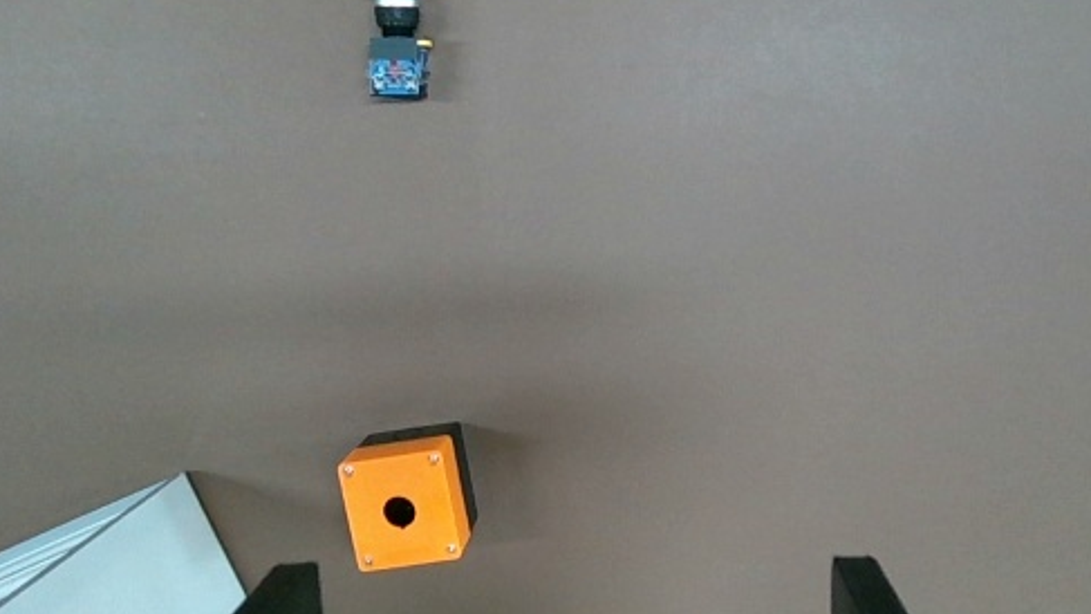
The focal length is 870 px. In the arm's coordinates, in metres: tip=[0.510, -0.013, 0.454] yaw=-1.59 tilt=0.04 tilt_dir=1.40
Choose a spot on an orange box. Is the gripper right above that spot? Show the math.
Orange box: pixel (408, 491)
Spot straight below the gripper: (639, 271)
Error right in the picture ≈ -0.153 m
Error up in the picture ≈ -0.140 m
Picture right, in the arm's axes = (cos(yaw), sin(yaw)) = (cos(-1.59), sin(-1.59)) = (-0.019, -1.000)
Picture up, in the arm's axes = (-sin(yaw), cos(yaw)) = (1.000, -0.019)
Move = error right * picture right + error up * picture up = -0.153 * (-0.019, -1.000) + (-0.140) * (1.000, -0.019) = (-0.137, 0.156) m
Target = tip + move = (0.510, -0.013) + (-0.137, 0.156) = (0.373, 0.143) m
Length of the move = sqrt((-0.137)^2 + 0.156^2) = 0.208 m
Lined up (within 0.02 m)? 0.208 >= 0.02, so no
